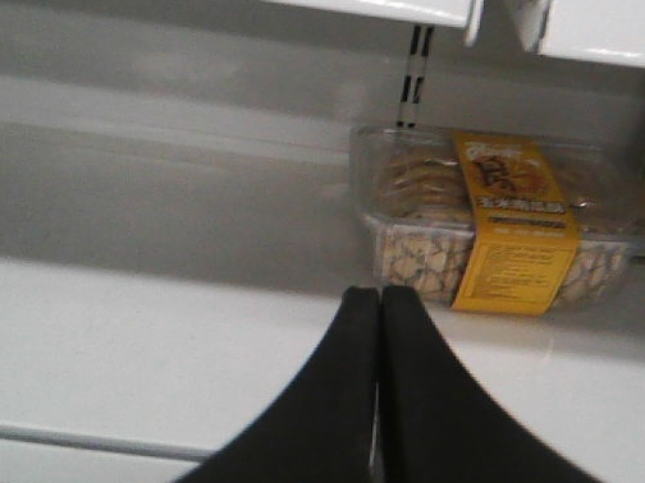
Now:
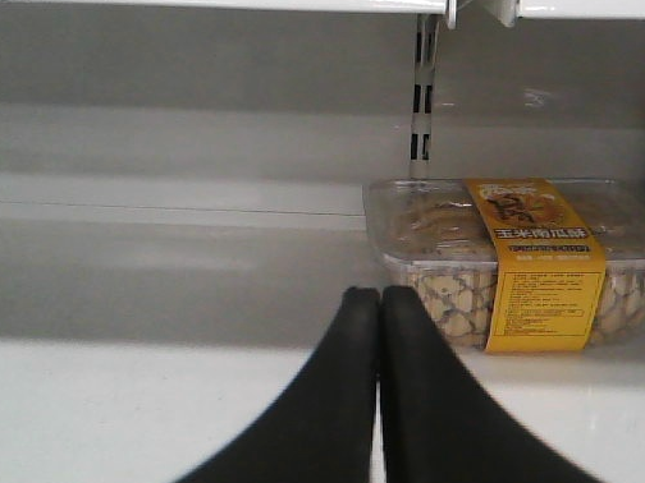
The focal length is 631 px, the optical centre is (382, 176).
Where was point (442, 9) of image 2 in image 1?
[462, 24]
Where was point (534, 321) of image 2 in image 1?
[502, 286]
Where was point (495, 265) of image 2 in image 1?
[473, 235]
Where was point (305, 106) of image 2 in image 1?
[296, 36]
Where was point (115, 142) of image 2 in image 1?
[95, 50]
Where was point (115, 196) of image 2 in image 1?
[93, 105]
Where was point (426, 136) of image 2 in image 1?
[420, 79]
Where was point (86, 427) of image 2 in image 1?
[60, 353]
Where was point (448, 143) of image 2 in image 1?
[439, 90]
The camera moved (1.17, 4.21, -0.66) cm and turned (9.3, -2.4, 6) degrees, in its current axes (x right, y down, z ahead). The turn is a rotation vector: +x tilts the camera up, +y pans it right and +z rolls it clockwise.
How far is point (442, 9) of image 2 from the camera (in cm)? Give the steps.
In image 1: (462, 24)
Lens distortion: small
Corrected for the turn = (462, 24) rotated by (-9.3, 2.4, -6) degrees = (476, 120)
Shift in y = 120 - 9 = 111 px
Pixels from centre = 120 - 176 = -56 px
Depth = (focal length * move down - pixels from centre * move ahead) / shift = (631 * 4.21 - (-56) * (-0.66)) / 111 = (2656.51 - 36.96) / 111 = 2619.55 / 111 = 23.6 cm
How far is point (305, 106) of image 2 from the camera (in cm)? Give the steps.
In image 1: (296, 36)
Lens distortion: small
Corrected for the turn = (296, 36) rotated by (-9.3, 2.4, -6) degrees = (316, 149)
Shift in y = 149 - 106 = 43 px
Pixels from centre = 149 - 176 = -27 px
Depth = (focal length * move down - pixels from centre * move ahead) / shift = (631 * 4.21 - (-27) * (-0.66)) / 43 = (2656.51 - 17.82) / 43 = 2638.69 / 43 = 61.4 cm
